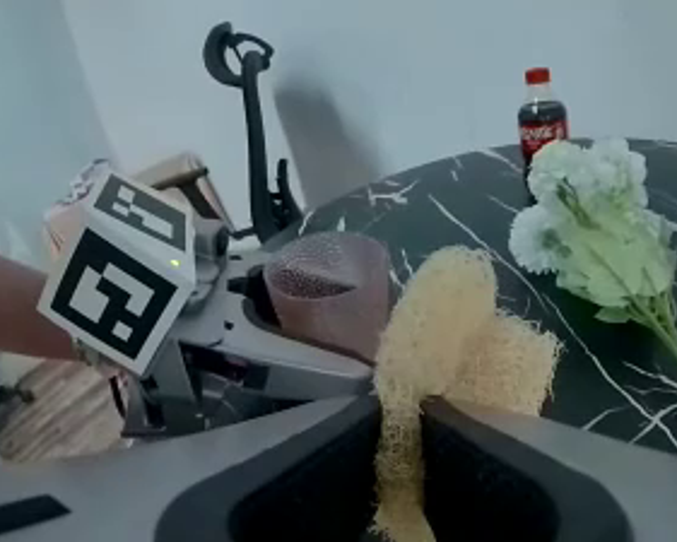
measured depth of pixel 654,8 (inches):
16
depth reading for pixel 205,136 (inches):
64
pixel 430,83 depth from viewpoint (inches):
33
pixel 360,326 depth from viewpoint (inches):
9
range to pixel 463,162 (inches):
24
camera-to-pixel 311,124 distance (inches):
47
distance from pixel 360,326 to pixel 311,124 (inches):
44
